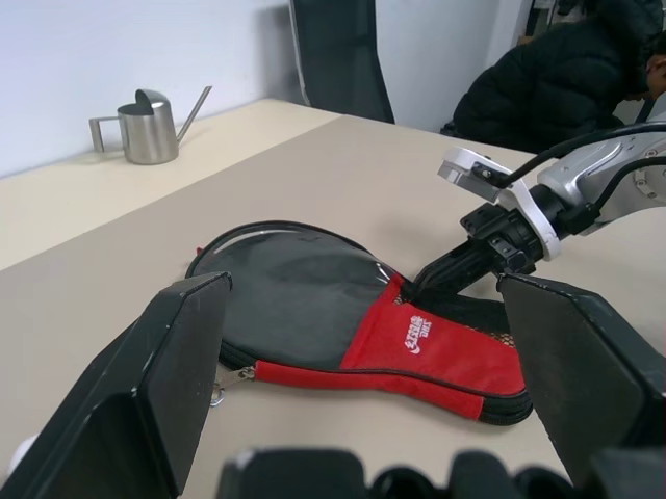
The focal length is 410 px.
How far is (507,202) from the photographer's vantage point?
1.007 feet

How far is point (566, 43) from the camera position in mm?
1008

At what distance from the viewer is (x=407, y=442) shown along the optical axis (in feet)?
0.773

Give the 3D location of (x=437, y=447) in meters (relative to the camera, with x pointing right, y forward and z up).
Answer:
(0.061, 0.233, -0.111)

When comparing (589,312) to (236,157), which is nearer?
(589,312)

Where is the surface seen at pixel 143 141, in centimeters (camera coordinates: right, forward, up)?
(-25.1, 54.7, 15.0)

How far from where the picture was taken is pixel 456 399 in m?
0.247

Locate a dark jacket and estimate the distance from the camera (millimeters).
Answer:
[551, 73], 1029 millimeters

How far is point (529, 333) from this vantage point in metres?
0.090

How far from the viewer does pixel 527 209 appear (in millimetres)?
295

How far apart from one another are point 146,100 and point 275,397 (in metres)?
0.450

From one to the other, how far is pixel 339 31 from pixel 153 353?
37.40 inches

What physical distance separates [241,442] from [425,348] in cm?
13.1

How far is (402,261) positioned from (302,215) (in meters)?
0.126

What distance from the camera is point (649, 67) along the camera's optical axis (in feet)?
3.293

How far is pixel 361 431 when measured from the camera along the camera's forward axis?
0.787 feet

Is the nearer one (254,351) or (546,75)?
(254,351)

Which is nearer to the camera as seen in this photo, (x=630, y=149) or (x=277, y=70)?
(x=630, y=149)
